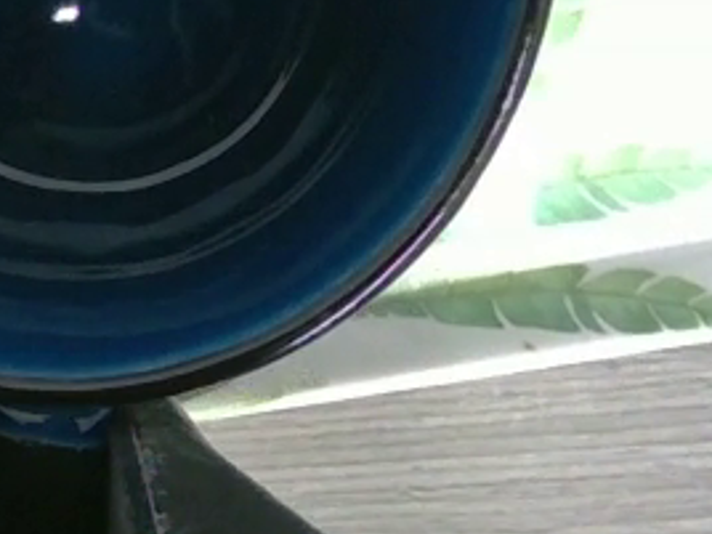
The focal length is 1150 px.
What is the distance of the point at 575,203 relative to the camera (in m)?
0.207

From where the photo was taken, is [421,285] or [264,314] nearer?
[264,314]

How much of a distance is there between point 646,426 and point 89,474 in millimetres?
134

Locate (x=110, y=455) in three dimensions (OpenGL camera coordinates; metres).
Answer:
(-0.025, -0.019, -0.116)

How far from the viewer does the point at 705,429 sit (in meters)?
0.228

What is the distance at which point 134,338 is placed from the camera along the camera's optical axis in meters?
0.113

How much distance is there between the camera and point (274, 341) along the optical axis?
11.1 centimetres

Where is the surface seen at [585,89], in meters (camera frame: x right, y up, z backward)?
(0.036, 0.029, -0.202)

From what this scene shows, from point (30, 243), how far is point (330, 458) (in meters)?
0.104

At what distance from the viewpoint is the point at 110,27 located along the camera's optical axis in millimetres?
137

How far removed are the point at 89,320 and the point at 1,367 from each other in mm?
12

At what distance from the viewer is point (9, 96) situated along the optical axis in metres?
0.135

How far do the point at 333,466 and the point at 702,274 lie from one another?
71mm

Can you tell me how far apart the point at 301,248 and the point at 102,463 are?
0.098 feet

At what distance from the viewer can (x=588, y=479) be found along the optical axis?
0.227 meters

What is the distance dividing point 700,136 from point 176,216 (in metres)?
0.107

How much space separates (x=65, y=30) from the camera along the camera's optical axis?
5.35 inches

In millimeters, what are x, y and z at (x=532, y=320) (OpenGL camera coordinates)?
(27, -9, -204)

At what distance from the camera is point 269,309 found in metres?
0.113
